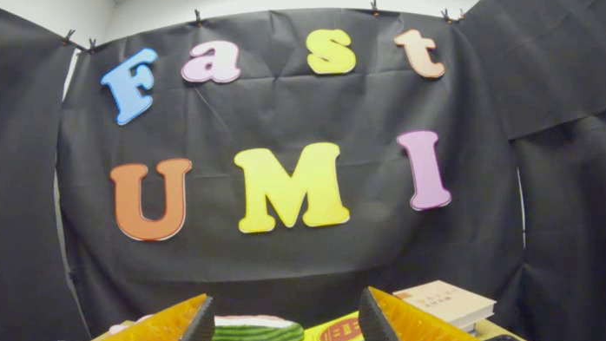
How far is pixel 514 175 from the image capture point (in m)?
0.904

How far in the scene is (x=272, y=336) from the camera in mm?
547

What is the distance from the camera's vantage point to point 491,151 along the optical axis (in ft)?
3.026

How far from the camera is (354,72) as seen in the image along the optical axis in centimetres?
94.3

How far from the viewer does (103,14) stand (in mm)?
1086

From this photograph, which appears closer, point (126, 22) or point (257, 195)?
point (257, 195)

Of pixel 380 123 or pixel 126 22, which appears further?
pixel 126 22

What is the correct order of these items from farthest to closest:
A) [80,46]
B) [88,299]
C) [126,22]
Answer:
1. [126,22]
2. [80,46]
3. [88,299]

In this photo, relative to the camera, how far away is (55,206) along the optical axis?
763 millimetres

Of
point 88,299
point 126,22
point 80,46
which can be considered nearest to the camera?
point 88,299

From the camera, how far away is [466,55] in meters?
0.987

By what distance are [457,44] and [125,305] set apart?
185.6cm

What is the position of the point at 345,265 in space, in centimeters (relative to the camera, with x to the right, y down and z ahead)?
(14.1, 34.0, 83.2)

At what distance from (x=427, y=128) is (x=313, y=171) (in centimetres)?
44.7

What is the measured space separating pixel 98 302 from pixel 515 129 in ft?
6.006

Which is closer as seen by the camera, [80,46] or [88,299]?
[88,299]

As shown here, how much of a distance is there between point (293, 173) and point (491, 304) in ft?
2.387

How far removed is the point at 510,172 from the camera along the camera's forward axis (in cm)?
90.5

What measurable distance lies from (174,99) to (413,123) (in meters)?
0.856

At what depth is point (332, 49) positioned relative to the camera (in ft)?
3.111

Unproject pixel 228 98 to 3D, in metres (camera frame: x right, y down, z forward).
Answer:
(-0.250, -0.287, 0.909)

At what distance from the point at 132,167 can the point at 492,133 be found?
1381 millimetres

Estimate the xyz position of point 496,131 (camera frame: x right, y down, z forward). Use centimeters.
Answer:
(79.8, -19.4, 93.4)
